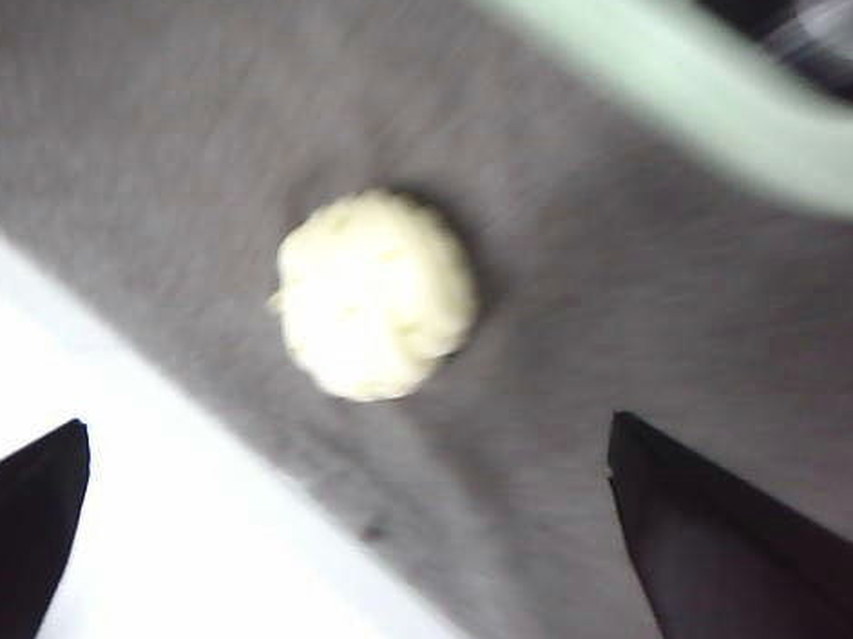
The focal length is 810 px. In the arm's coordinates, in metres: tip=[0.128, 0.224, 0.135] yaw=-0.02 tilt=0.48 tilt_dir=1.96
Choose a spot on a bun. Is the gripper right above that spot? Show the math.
Bun: at (372, 294)
Where the gripper would land: (423, 383)
Error right in the image ≈ -0.012 m
Error up in the image ≈ 0.024 m
Image right, in the arm's axes = (cos(yaw), sin(yaw)) = (cos(-0.02), sin(-0.02)) = (1.000, -0.020)
Image up, in the arm's axes = (-sin(yaw), cos(yaw)) = (0.020, 1.000)
Move = error right · image right + error up · image up = -0.012 · (1.000, -0.020) + 0.024 · (0.020, 1.000) = (-0.012, 0.024) m
Target = tip + move = (0.128, 0.224) + (-0.012, 0.024) = (0.116, 0.248) m
Distance to move = √((-0.012)² + 0.024²) = 0.027 m
Lined up (within 0.02 m)? 0.027 ≥ 0.02, so no
